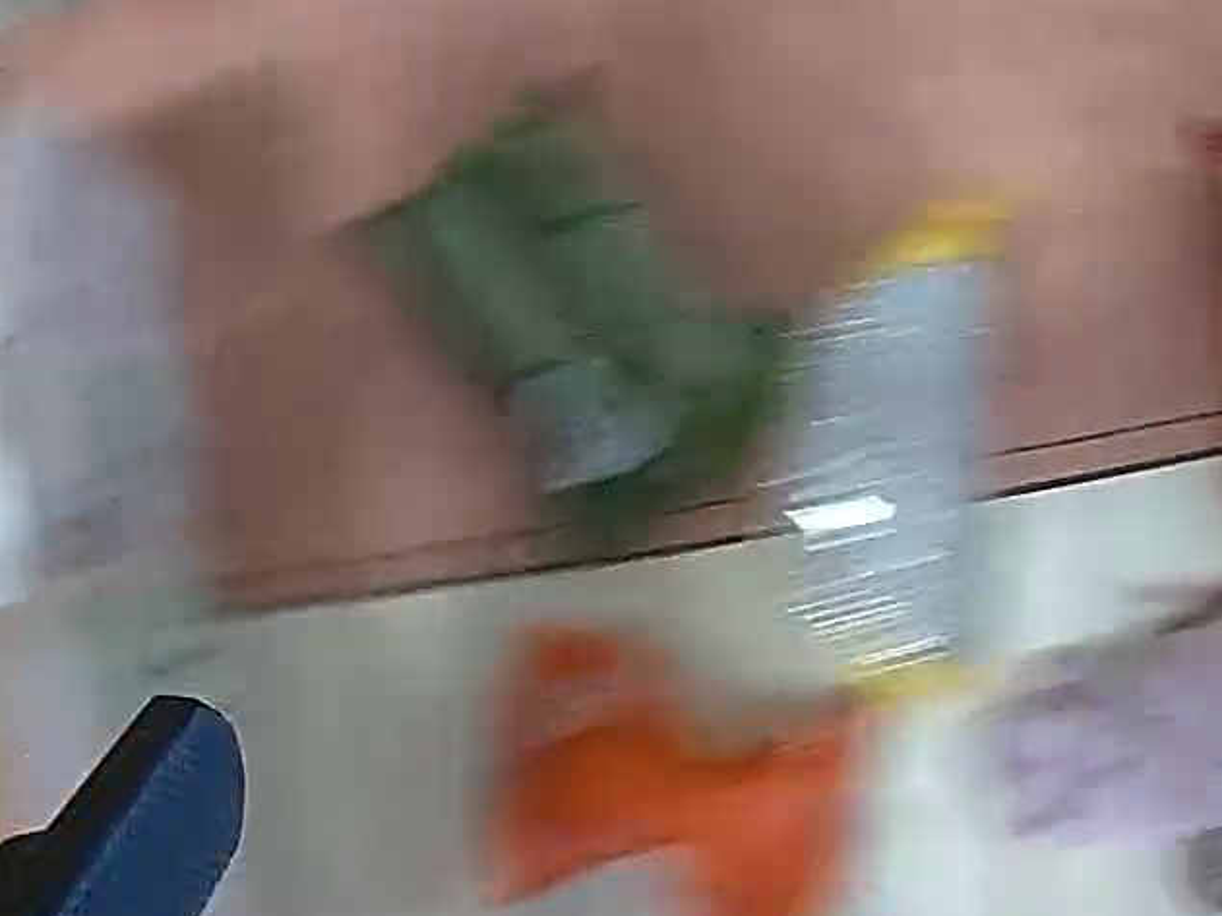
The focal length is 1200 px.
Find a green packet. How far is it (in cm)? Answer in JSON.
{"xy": [640, 394], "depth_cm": 30.4}
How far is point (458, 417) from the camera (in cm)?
34.1
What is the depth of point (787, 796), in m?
0.272
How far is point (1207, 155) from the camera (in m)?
0.337
